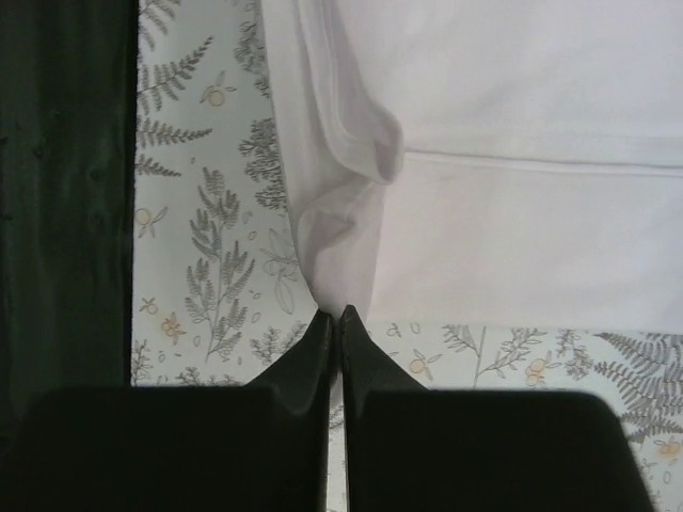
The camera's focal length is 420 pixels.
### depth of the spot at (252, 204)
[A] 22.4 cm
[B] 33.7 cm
[A] 22.4 cm

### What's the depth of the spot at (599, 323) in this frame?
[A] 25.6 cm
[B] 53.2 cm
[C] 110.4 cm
[A] 25.6 cm

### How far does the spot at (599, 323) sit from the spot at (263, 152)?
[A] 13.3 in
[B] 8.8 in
[B] 8.8 in

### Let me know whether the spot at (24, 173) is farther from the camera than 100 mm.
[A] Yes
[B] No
[A] Yes

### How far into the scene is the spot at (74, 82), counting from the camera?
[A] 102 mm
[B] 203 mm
[B] 203 mm

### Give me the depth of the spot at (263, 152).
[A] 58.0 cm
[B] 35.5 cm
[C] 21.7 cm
[C] 21.7 cm

